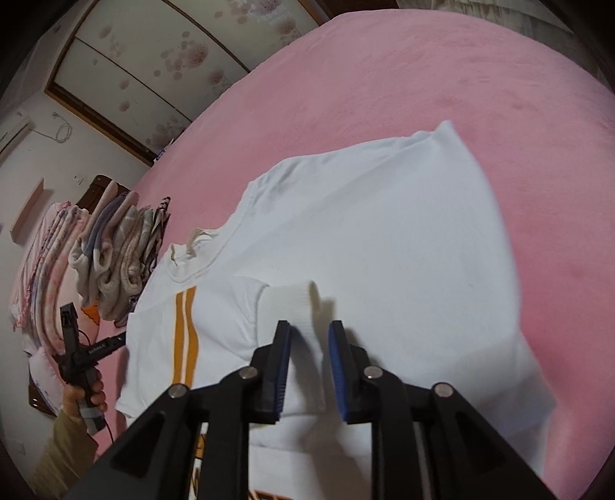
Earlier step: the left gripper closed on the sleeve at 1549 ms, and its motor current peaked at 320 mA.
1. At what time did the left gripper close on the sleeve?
1549 ms
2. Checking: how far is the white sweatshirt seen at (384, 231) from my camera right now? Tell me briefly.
133 mm.
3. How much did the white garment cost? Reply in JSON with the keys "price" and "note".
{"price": null, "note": "The photo doesn't show what the garment cost."}
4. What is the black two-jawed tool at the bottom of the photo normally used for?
Gripping and moving objects
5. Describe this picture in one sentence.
A white long-sleeved top with yellow-orange stripes lies partly folded on a pink surface in front of a black gripper, with a hand holding another black device at the left near stacks of folded fabric.
